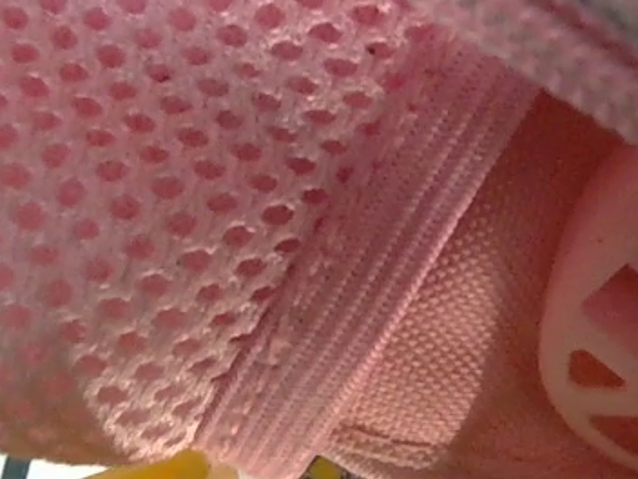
What's the camera depth reading for point (285, 447) in mm? -> Maybe 76 millimeters.
Can you tell how far point (559, 465) is from the camera in mm? -> It's about 72 millimeters away.
Need depth of point (26, 371) from the camera. [mm] -> Around 68 millimeters.
Report the depth value at point (488, 240). [mm] -> 68 millimeters, roughly.
what is distance of point (203, 229) to the camera
[mm] -> 67 millimeters, roughly.
Checking: how far is point (285, 447) from point (419, 294) in mm? -> About 22 millimeters apart.
